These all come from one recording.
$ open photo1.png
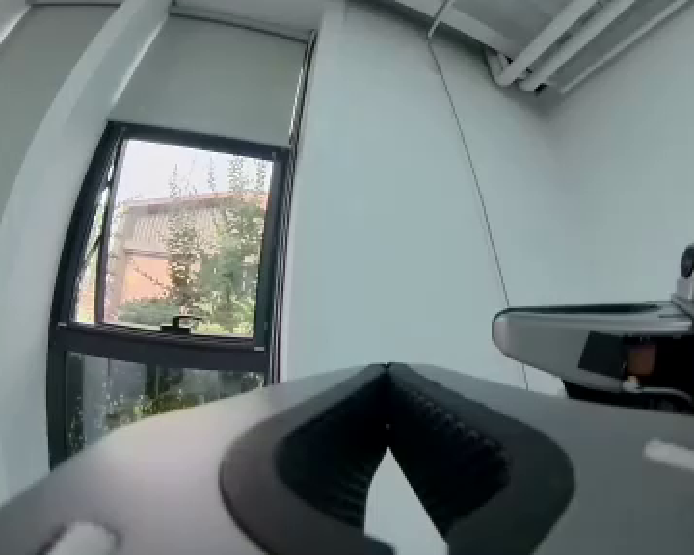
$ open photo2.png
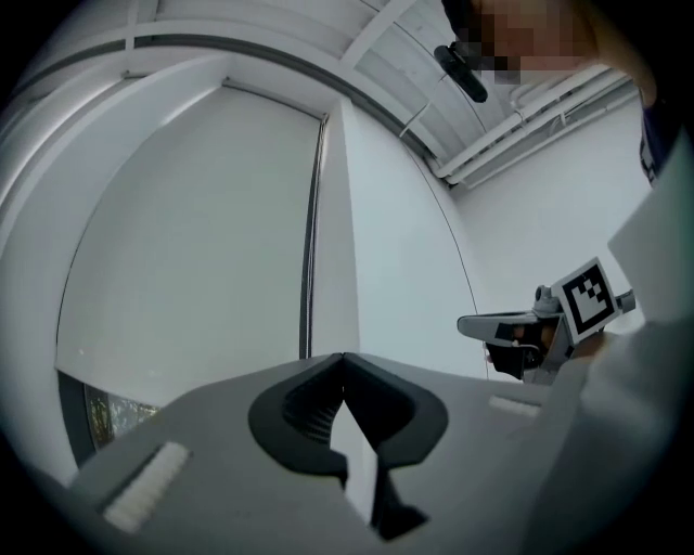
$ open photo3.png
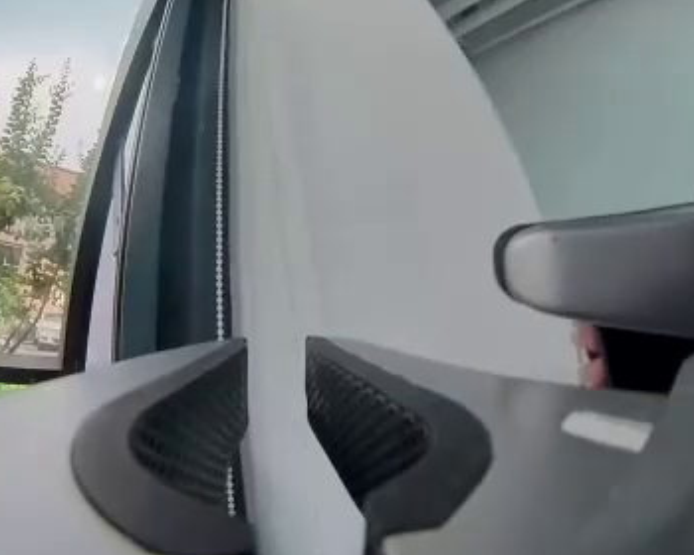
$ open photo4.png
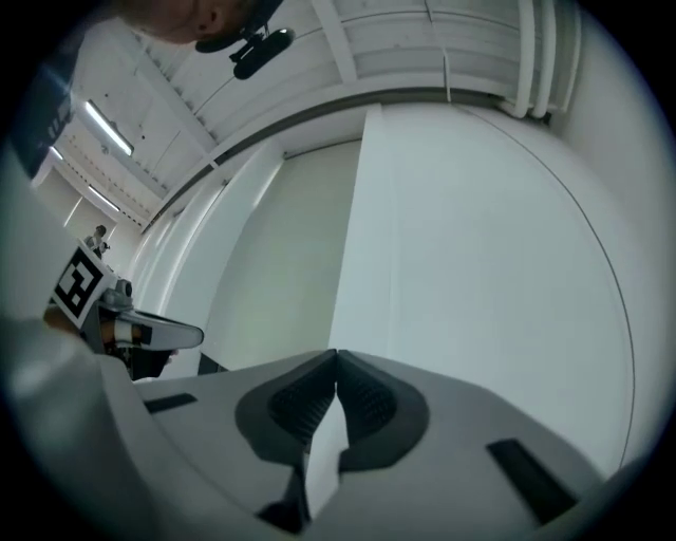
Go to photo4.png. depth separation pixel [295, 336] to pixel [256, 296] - 12.3 cm.
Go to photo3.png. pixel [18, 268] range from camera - 23.4 cm.
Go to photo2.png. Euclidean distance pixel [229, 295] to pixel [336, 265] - 29.3 cm.
